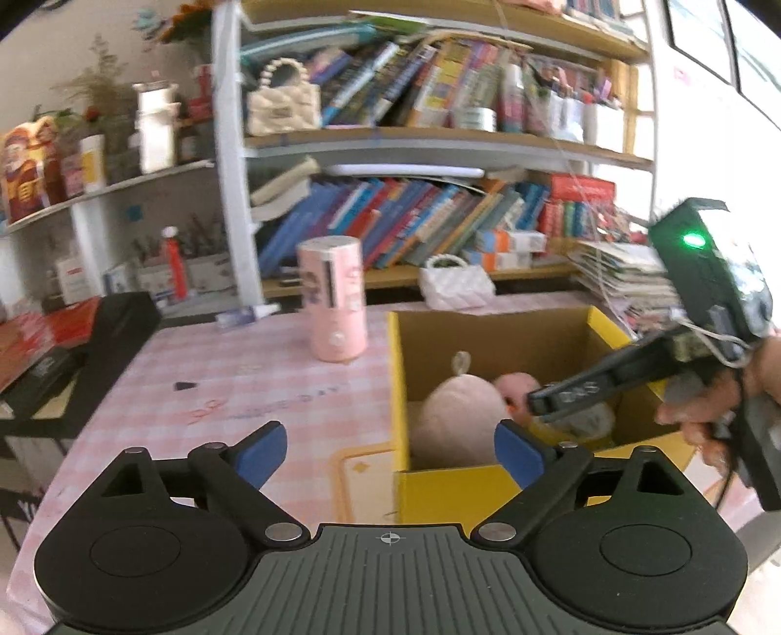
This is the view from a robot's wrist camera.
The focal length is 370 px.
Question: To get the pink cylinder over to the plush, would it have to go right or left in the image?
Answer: Right

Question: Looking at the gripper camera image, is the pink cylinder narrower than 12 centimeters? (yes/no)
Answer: Yes

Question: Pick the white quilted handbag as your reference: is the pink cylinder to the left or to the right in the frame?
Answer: Left

